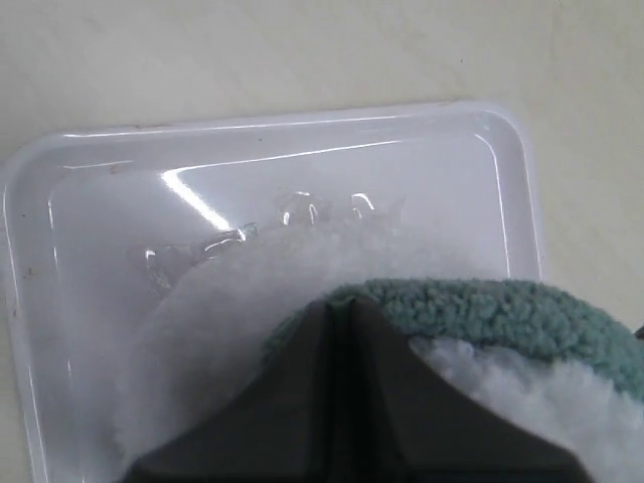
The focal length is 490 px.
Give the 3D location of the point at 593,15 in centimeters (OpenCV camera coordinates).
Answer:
(16.3, -12.3, 29.9)

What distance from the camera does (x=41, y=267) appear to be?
0.22m

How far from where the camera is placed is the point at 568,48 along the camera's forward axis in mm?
294

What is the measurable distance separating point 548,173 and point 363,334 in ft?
0.77

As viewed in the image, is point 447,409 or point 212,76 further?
point 212,76

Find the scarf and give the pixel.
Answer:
(503, 313)

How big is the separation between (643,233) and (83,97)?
12.62 inches

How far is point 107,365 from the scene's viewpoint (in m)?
0.23

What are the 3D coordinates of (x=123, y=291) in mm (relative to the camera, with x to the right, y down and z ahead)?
(-91, 32, 229)

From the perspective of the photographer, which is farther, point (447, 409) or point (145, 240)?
point (145, 240)

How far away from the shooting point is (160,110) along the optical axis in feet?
0.77

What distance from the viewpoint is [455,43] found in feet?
0.90

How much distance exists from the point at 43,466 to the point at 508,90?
0.30m

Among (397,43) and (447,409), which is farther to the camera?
(397,43)

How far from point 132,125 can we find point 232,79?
52 mm

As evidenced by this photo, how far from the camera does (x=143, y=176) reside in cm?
23.2

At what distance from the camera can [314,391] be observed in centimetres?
7.7

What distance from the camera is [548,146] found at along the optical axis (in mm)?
289
